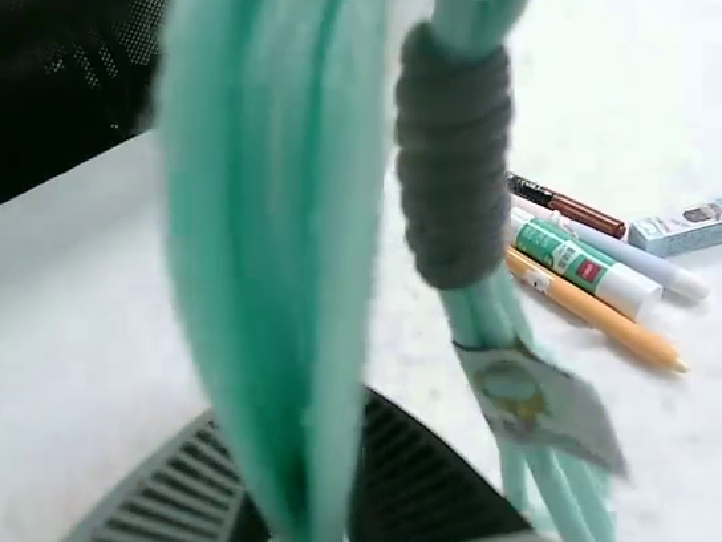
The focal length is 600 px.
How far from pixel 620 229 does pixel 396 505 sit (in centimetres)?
25.5

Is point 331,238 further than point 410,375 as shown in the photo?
No

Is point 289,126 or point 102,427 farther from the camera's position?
point 102,427

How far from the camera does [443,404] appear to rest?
0.889ft

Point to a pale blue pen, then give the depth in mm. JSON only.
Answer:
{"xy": [653, 271], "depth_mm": 291}

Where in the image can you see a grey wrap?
(454, 162)

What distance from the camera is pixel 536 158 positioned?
37.5 centimetres

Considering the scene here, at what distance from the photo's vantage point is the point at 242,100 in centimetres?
7.3

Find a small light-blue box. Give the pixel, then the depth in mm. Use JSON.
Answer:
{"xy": [697, 219], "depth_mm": 298}

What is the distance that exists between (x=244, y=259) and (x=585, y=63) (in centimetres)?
41.6

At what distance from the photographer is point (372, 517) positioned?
0.092 m

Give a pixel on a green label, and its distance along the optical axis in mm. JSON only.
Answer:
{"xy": [580, 263], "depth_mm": 297}

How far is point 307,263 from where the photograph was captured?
3.12 inches

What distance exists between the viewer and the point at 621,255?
11.77 inches

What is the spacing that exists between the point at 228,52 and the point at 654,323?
0.263 metres

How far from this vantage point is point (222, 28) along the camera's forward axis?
0.071 meters

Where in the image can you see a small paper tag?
(543, 405)

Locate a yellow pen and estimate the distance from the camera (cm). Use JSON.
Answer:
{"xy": [600, 319], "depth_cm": 28.1}

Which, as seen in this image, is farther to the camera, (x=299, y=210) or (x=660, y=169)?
(x=660, y=169)

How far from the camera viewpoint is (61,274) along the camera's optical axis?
1.305ft

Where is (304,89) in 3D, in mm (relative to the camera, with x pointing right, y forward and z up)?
(-7, 72, 22)

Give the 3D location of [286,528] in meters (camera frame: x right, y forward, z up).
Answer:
(-0.012, 0.093, -0.039)

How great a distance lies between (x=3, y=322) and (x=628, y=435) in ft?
1.189
